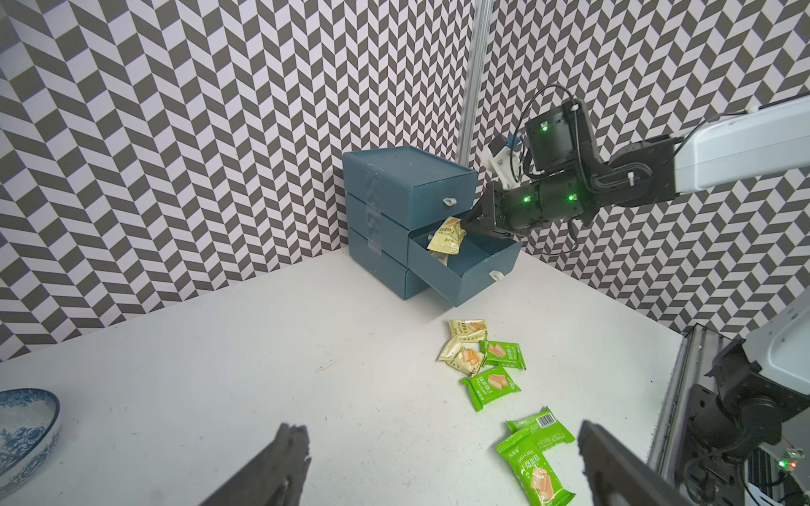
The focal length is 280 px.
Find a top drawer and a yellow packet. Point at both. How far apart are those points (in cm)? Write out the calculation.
Top drawer: at (417, 187), depth ≈ 47.9 cm
Yellow packet: at (448, 238), depth ≈ 49.9 cm
Gap in the image plane ≈ 9.6 cm
Depth gap = 49.9 - 47.9 = 2.0 cm
Straight-line distance = √(gap in the image plane² + depth gap²) = √(9.6² + 2.0²) = 9.8 cm
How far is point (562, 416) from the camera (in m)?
0.422
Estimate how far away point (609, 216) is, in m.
0.699
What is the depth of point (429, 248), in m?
0.509
